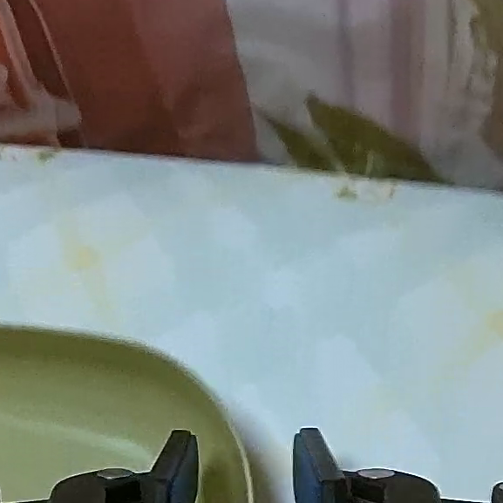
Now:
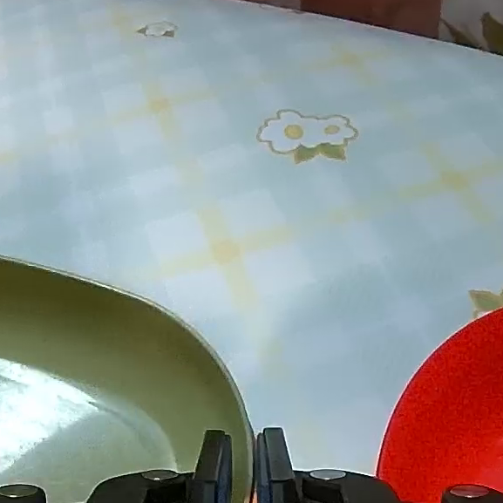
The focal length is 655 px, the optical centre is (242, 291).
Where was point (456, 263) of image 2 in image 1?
out of view
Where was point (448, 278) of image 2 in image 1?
out of view
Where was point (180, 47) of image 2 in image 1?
out of view
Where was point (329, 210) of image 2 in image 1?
out of view
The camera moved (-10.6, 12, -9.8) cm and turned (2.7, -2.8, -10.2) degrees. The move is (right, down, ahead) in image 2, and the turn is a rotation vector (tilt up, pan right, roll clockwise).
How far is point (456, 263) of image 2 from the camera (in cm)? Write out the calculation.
Same point in image 1: out of view, so can't triangulate
Depth by eye ≈ 25.5 cm
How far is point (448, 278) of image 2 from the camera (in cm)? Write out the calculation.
Same point in image 1: out of view, so can't triangulate
Depth by eye ≈ 25.0 cm
